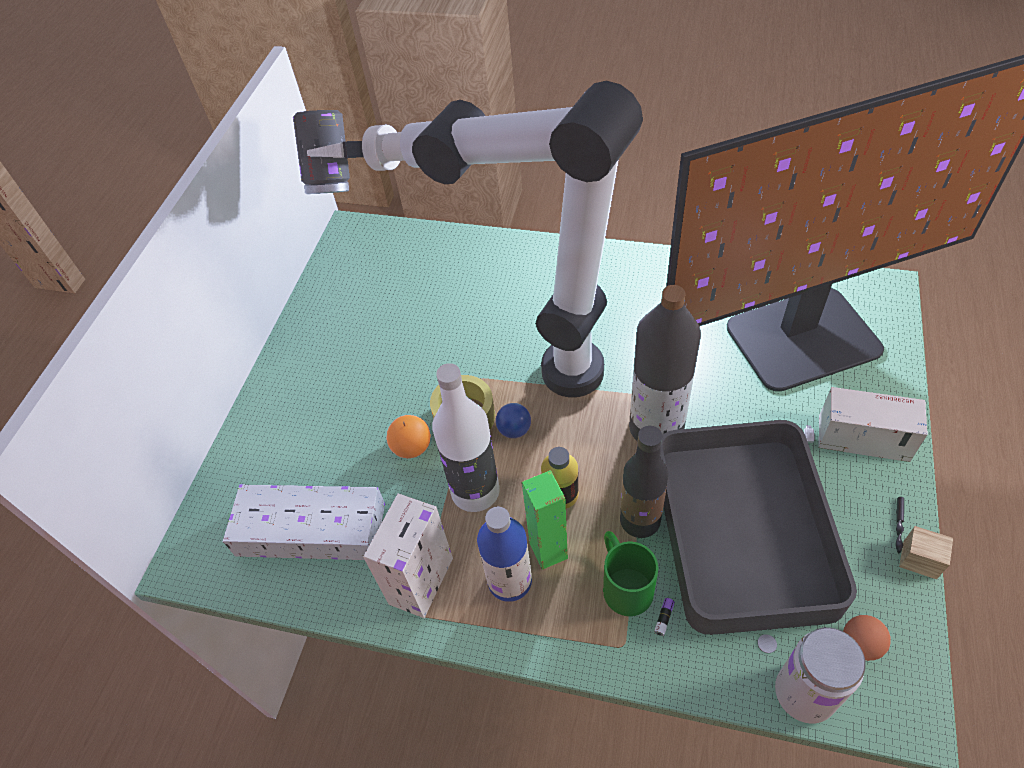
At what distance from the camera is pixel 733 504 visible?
118.9 cm

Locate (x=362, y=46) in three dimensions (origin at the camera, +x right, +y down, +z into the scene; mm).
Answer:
(-615, -1388, 3288)

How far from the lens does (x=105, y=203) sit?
280.9 cm

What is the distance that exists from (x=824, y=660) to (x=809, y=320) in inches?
24.30

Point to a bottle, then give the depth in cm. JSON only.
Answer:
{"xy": [664, 364], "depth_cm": 108.3}

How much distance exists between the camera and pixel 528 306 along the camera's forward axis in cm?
145.7

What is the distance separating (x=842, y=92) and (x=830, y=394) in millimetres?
2094

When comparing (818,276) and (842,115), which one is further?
(818,276)

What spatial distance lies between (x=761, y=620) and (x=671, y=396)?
1.059ft

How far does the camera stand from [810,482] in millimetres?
1166

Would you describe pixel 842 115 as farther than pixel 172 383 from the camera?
No

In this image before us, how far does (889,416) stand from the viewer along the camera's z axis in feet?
3.845

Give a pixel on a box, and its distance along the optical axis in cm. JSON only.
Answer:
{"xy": [872, 424], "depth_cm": 116.6}

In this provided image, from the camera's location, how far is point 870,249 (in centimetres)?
122.1

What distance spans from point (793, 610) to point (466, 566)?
45.0 centimetres

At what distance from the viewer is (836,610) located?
3.401 feet

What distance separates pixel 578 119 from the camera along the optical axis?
89.6 cm

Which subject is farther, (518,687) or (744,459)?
(518,687)

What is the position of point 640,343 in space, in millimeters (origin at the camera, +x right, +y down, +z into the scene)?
(175, -55, 1087)
